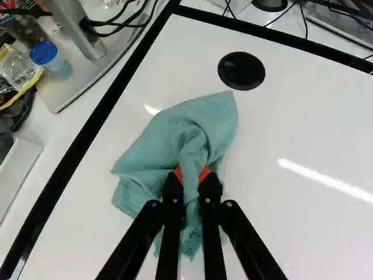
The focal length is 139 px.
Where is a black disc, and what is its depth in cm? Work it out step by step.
Position in the image: (241, 70)
Edges: (217, 71), (264, 71)
Span in the image = 264 − 217 = 47 px
Physical span ≈ 8.9 cm
Depth = focal length × physical span ÷ span in the image = 139 × 8.9 ÷ 47 = 26.3 cm
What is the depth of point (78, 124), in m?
0.290
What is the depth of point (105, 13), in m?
0.372
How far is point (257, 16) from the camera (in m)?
0.296
